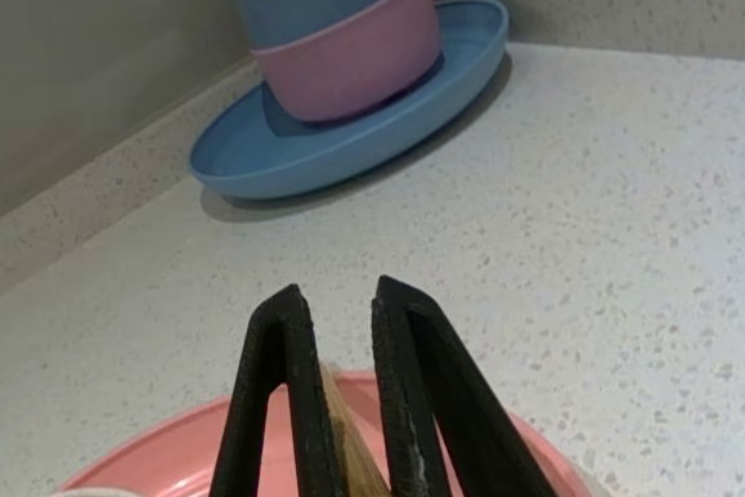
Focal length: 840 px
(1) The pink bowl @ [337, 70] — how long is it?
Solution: Roughly 9.2 cm.
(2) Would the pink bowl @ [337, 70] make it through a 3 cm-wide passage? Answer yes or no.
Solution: No.
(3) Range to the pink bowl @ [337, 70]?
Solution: Roughly 42.8 cm.
